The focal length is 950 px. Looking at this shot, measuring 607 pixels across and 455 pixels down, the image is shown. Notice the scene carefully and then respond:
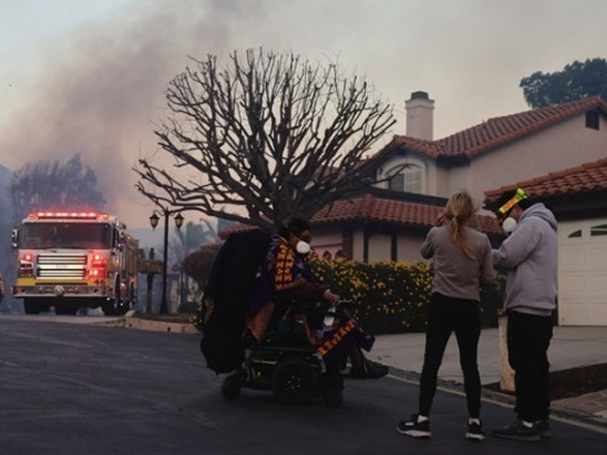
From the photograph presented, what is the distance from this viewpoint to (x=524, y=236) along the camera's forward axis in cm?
771

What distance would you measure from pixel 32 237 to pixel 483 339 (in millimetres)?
13691

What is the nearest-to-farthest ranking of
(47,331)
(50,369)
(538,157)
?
(50,369)
(47,331)
(538,157)

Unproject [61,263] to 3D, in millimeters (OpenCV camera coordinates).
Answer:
(-6638, 979, 25903)

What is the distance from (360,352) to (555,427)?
6.07 feet

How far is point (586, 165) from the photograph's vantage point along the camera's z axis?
2270cm

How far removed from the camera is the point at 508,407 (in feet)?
32.1

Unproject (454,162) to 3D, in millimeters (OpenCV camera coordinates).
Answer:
(5979, -2561, 37722)

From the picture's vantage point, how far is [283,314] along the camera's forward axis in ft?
28.9

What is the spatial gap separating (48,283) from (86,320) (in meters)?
2.09

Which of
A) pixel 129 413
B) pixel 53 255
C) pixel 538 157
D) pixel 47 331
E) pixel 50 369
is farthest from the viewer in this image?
pixel 538 157

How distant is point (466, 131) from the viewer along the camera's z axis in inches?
1671

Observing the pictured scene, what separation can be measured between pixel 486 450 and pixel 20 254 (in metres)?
21.0

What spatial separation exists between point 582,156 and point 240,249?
35.2 m

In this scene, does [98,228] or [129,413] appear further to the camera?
[98,228]

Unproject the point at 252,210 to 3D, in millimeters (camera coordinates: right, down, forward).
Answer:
(-1547, -521, 28928)

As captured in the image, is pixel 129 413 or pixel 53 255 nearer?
pixel 129 413

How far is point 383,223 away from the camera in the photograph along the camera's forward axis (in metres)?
31.7

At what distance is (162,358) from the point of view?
12.8 m

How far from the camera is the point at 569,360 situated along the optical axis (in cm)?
1325

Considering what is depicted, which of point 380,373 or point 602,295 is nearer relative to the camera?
point 380,373

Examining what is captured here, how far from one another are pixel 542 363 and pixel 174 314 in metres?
22.0

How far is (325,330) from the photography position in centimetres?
862
